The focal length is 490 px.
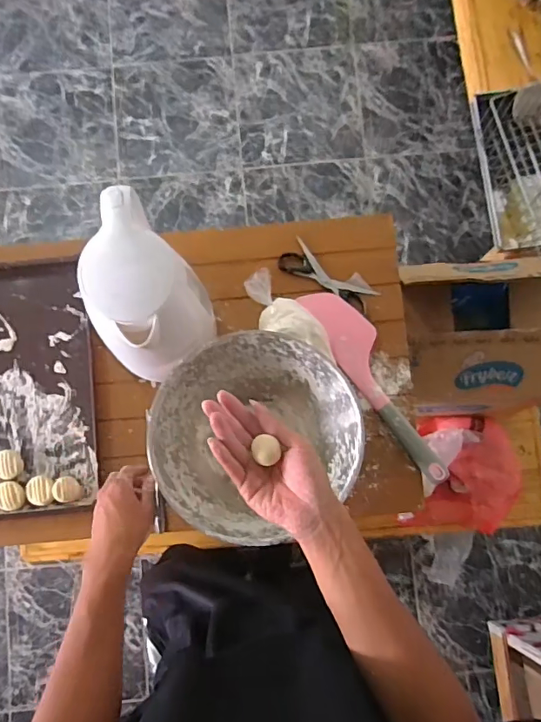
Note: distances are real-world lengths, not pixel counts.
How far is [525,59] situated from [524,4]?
0.119 meters

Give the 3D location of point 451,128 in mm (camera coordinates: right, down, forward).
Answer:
(547, -684, 1655)

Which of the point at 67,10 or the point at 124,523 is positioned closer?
the point at 124,523

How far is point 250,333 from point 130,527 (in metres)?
0.280

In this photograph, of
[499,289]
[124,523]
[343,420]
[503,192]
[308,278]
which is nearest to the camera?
[124,523]

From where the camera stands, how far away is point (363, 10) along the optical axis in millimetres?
1771

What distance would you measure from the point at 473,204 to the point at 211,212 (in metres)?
0.806

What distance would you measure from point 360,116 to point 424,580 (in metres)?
1.425

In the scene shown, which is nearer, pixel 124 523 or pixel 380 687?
pixel 380 687

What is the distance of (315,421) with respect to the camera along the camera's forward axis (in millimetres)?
681

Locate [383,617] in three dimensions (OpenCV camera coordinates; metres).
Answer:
(0.102, 0.234, 0.420)

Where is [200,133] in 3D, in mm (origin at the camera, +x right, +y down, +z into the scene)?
(-227, -694, 1681)

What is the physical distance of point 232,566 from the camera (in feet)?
3.769

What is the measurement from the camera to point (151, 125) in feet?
5.507

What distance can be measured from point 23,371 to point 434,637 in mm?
1283

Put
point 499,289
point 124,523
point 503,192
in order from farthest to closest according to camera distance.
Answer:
point 503,192, point 499,289, point 124,523

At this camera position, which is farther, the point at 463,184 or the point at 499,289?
the point at 463,184

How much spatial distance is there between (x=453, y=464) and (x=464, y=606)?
0.574 metres

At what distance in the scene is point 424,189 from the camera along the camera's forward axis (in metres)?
1.644

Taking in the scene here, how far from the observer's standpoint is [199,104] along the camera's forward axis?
5.590 ft

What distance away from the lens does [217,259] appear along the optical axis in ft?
2.486

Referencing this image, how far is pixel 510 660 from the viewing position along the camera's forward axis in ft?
3.783

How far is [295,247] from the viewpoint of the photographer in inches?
30.05
